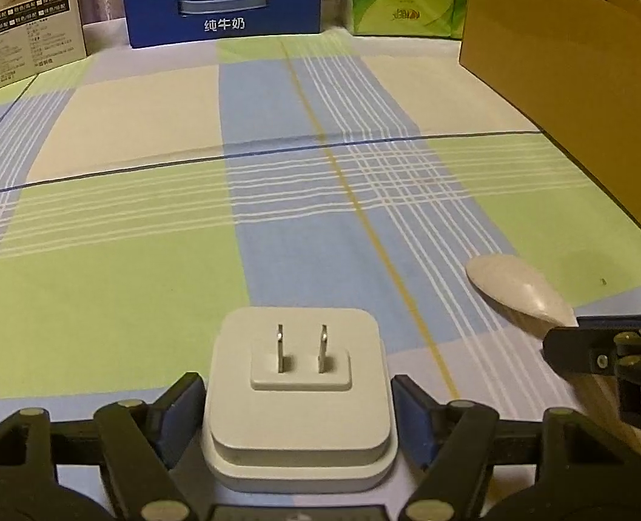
Looking at this photo, what's the depth of point column 208, row 399?
(A) 25.5 cm (B) 51.0 cm (C) 12.7 cm
C
camera to point column 273, row 184 distance pls
(A) 17.6 cm (B) 26.7 cm (C) 11.7 cm
B
The white square plug adapter @ column 299, row 402 closer than the spoon @ column 521, row 290?
(A) Yes (B) No
A
In this picture, how far from the camera is point column 6, row 305?
(A) 18.7 cm (B) 31.0 cm
A
Which object lies further away from the lens, point column 310, row 243 or point column 419, row 326?
(A) point column 419, row 326 (B) point column 310, row 243
B
camera to point column 631, row 36 distance pls
(A) 21.8 cm (B) 46.5 cm (C) 99.2 cm
A
